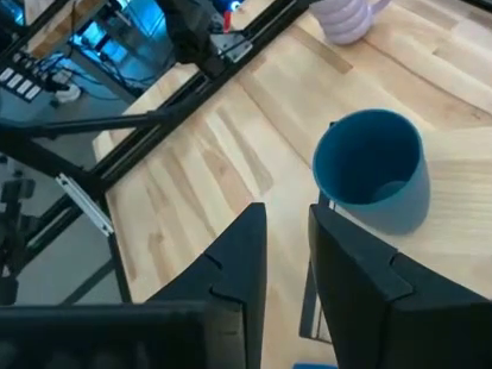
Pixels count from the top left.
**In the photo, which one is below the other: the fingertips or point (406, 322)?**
Point (406, 322).

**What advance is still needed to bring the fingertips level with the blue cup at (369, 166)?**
About 0.217 meters.

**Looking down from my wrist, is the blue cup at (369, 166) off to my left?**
No.

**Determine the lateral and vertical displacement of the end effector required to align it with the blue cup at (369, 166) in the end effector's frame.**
Right 0.084 meters; down 0.072 meters.

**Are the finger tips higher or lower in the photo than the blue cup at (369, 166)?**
Lower.

